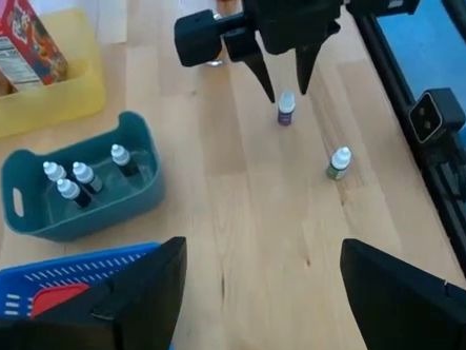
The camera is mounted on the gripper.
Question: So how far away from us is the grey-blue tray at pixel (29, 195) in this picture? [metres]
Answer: I'd say 0.366m.

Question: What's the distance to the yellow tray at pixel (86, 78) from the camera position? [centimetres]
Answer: I'd say 38.9cm.

